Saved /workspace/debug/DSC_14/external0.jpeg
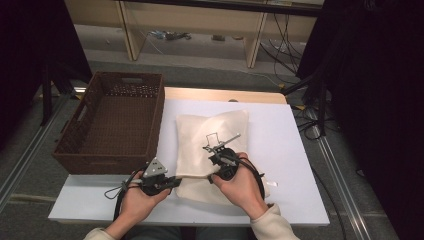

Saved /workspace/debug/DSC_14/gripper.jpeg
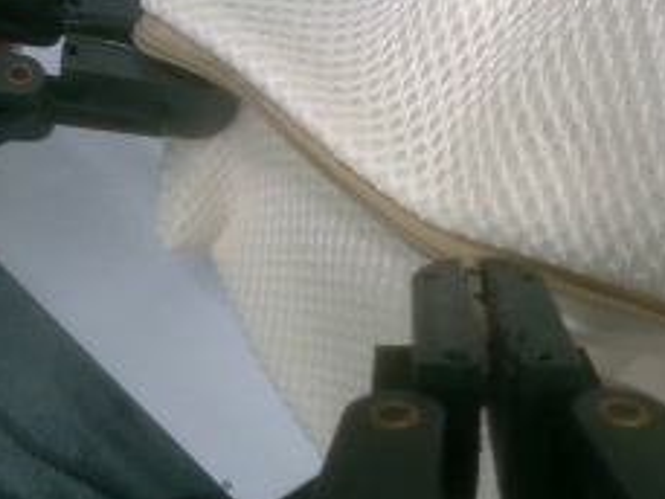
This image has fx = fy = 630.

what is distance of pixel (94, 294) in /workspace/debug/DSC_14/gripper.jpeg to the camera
about 232 millimetres
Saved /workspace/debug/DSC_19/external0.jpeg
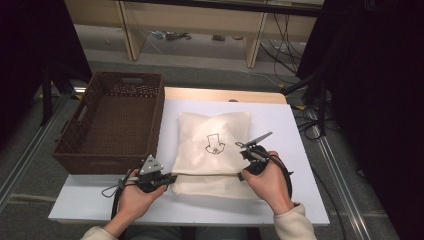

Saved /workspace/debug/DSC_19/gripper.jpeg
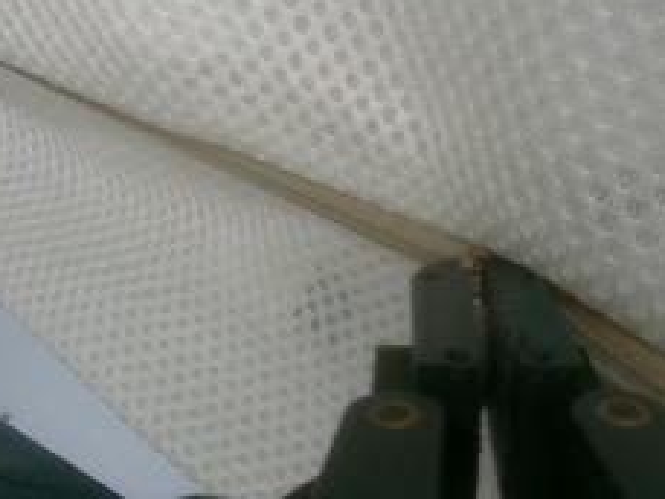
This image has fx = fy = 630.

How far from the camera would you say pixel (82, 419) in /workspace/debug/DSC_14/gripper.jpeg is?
about 293 millimetres
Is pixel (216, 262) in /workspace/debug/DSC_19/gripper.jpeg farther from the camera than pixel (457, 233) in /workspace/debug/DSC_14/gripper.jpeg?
yes
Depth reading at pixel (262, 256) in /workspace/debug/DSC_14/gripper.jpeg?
about 169 millimetres
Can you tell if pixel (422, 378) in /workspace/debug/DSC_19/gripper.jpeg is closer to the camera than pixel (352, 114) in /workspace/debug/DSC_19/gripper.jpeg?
yes
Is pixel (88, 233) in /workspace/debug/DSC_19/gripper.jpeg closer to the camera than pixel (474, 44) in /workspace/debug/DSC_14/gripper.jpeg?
no
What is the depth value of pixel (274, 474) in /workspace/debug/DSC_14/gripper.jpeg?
about 199 millimetres
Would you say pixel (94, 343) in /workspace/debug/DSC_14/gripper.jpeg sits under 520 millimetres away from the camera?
yes
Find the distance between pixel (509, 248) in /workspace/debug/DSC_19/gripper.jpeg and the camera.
about 93 millimetres
